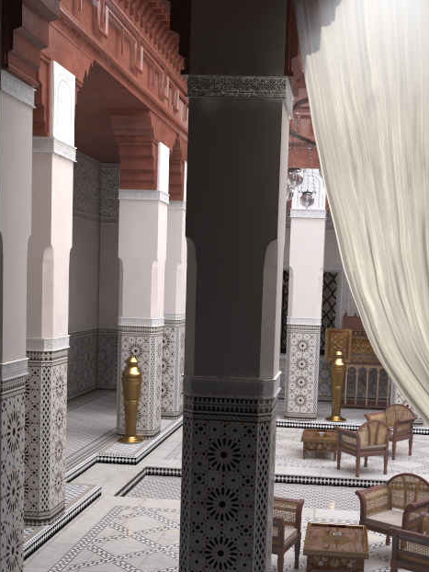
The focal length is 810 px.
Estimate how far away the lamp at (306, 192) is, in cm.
435.8
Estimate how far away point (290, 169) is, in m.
4.02
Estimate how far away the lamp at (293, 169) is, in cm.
345.4
